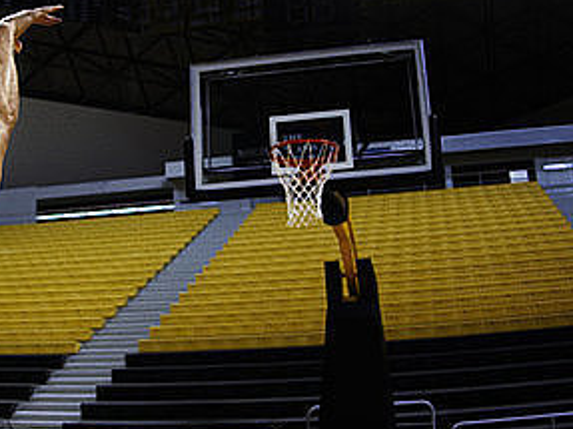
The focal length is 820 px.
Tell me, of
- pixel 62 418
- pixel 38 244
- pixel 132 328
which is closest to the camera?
pixel 62 418

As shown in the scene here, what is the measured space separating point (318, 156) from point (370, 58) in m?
1.54

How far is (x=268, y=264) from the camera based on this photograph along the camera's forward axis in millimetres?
13905

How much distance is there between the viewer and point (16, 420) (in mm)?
9811

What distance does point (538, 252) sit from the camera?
1315 cm

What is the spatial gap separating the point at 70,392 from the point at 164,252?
5.43m

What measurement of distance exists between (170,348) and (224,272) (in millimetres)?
3047

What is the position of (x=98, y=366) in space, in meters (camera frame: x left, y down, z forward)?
(2.53, 2.04, 10.87)

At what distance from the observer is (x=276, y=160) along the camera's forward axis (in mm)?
9812

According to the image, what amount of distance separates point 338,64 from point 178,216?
760cm

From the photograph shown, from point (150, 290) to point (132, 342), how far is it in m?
2.27

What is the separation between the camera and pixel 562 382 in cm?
880

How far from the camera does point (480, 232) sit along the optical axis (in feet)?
47.0

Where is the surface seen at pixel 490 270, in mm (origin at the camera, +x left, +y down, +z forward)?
(-3005, 826, 12495)

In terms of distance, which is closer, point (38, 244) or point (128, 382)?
point (128, 382)

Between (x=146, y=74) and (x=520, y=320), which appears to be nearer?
(x=520, y=320)

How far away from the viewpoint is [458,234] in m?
14.3

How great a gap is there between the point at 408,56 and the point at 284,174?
96.6 inches

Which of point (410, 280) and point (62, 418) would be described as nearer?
point (62, 418)

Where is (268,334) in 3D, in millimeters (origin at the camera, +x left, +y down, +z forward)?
(254, 1603, 11009)

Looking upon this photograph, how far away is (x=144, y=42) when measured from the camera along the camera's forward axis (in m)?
19.2

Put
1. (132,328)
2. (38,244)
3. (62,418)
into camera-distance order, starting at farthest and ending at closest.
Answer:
(38,244), (132,328), (62,418)

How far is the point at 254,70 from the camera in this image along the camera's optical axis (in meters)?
10.8
